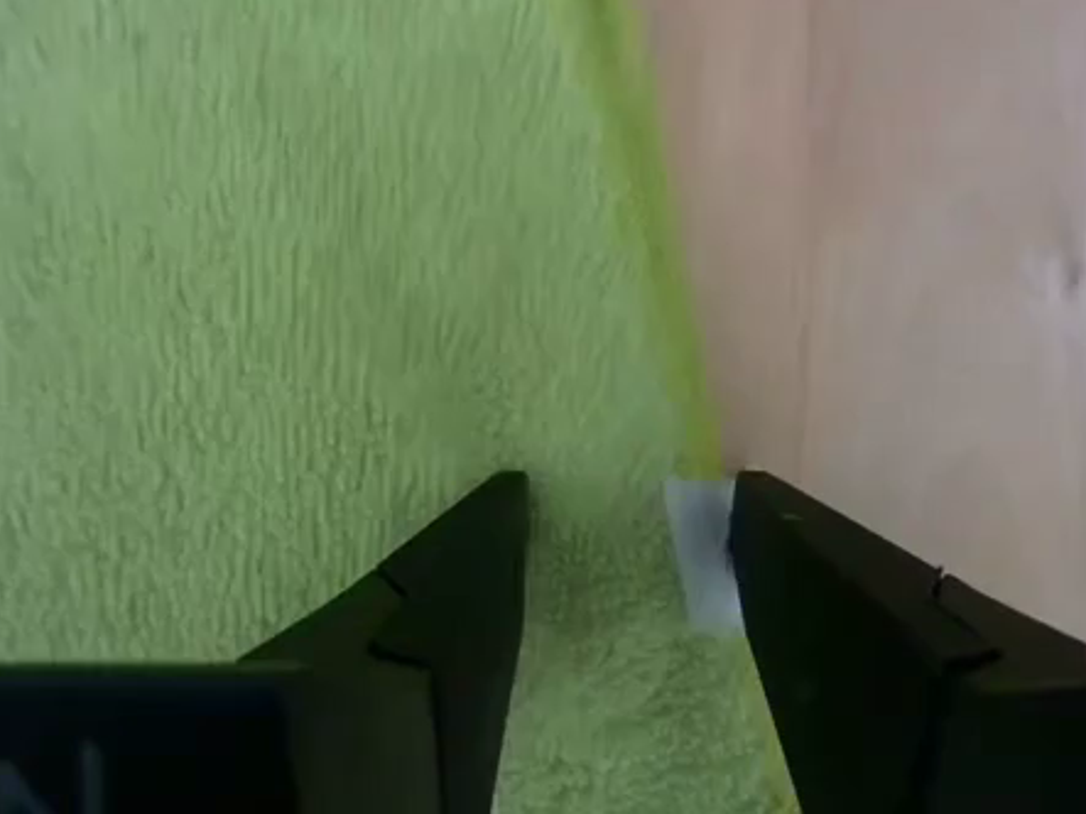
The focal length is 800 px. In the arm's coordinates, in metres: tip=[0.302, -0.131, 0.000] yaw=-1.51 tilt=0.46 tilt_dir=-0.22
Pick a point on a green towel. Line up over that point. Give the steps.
Green towel: at (219, 248)
Going straight down, the gripper lands at: (625, 517)
Gap right in the picture ≈ -0.057 m
Gap up in the picture ≈ 0.037 m
Picture right, in the arm's axes = (cos(yaw), sin(yaw)) = (cos(-1.51), sin(-1.51)) = (0.061, -0.998)
Picture up, in the arm's axes = (-sin(yaw), cos(yaw)) = (0.998, 0.061)
Move = gap right × picture right + gap up × picture up = -0.057 × (0.061, -0.998) + 0.037 × (0.998, 0.061) = (0.033, 0.059) m
Target = tip + move = (0.302, -0.131) + (0.033, 0.059) = (0.335, -0.072) m
Distance to move = √(0.033² + 0.059²) = 0.068 m
Lined up before moving (within 0.02 m)? 0.068 ≥ 0.02, so no
